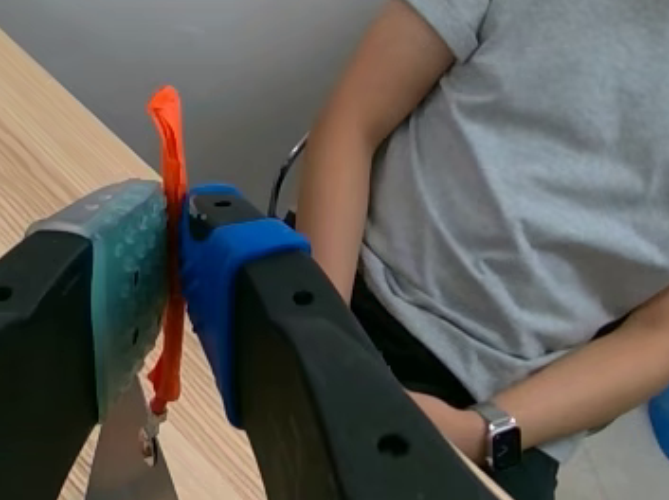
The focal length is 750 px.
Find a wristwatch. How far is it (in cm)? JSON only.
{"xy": [503, 427], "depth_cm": 70.8}
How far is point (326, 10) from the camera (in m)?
0.986
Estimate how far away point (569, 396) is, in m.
0.751
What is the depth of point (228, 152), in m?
1.146
